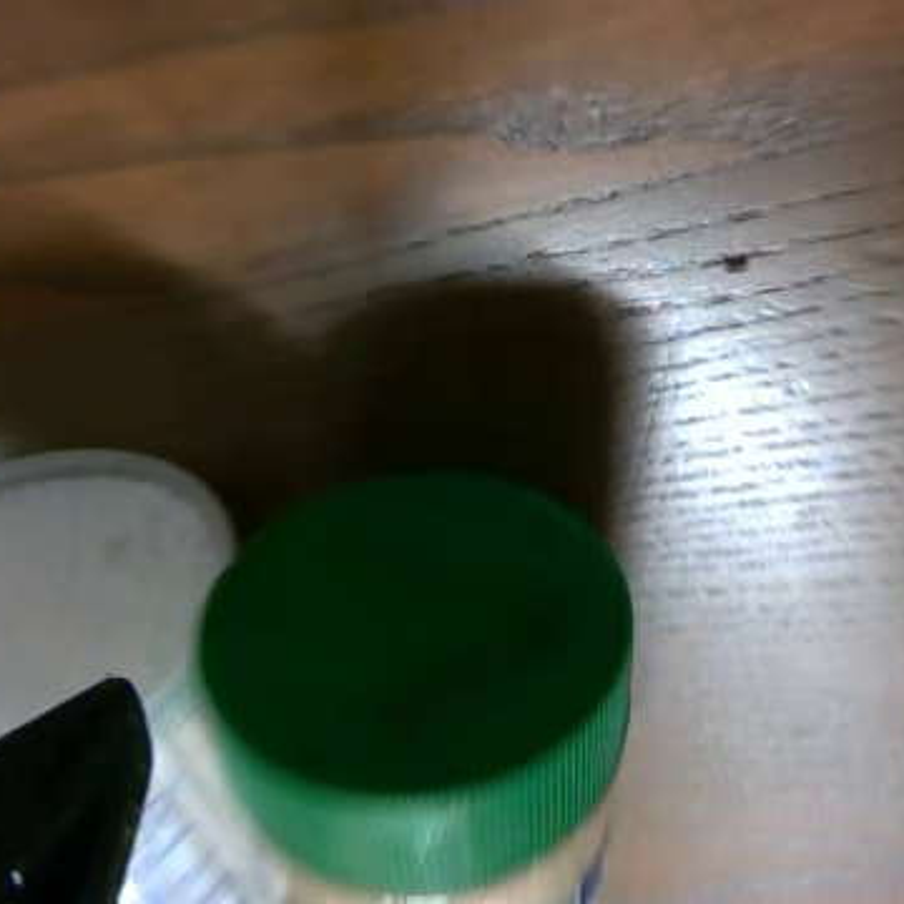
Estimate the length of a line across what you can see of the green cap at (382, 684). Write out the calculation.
Physical span: about 5.9 cm
Opposite edges: (202, 684), (629, 684)
Span in the image = 629 - 202 = 427 px
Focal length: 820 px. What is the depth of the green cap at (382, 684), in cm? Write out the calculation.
Depth = focal length * physical span / span in the image = 820 * 5.9 / 427 = 11.3 cm
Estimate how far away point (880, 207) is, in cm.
10.9
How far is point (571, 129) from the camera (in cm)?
11.1
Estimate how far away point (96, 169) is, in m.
0.128
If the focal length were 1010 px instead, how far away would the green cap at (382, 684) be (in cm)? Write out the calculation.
Depth = focal length * physical span / span in the image = 1010 * 5.9 / 427 = 14.0 cm
